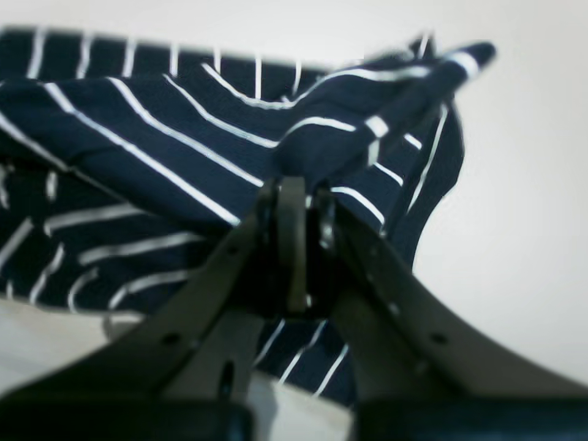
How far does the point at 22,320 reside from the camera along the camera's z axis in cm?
24.9

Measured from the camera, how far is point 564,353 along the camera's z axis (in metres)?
0.280

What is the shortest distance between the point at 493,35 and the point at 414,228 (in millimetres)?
164

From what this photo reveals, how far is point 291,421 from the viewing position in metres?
0.269

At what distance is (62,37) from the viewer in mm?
225

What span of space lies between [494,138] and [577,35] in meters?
0.110

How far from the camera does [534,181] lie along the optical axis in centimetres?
25.9

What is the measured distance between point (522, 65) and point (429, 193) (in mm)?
130

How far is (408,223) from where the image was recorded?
0.237 m

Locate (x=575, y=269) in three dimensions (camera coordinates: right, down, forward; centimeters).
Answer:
(24.7, 4.3, 27.1)

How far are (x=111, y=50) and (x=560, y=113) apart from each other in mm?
336

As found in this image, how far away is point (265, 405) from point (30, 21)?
0.311m

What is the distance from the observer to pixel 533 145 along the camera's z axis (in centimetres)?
25.6

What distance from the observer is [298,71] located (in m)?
0.233

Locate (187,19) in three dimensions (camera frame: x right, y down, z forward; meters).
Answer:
(-0.071, -0.135, 0.233)

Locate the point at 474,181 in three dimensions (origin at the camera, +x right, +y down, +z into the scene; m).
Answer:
(0.145, -0.031, 0.257)

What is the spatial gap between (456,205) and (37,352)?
0.326m

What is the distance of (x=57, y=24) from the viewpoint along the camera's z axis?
0.228 m
